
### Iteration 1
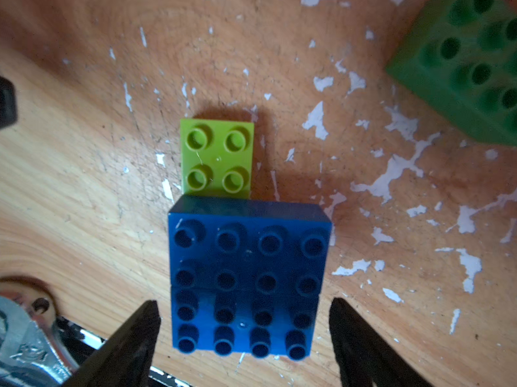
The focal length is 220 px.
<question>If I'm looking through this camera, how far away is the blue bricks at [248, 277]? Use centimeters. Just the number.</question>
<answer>9.6</answer>

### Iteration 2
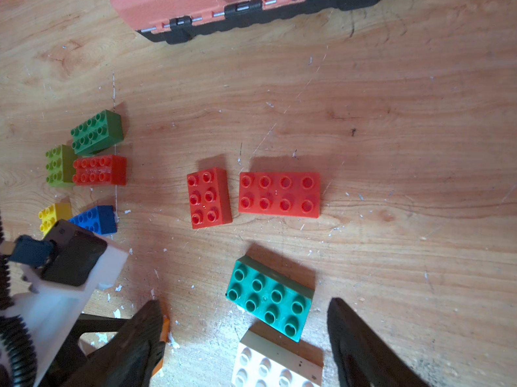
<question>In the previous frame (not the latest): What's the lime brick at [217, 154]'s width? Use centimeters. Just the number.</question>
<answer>3.2</answer>
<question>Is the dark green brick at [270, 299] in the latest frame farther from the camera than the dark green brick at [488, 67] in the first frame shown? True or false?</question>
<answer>True.</answer>
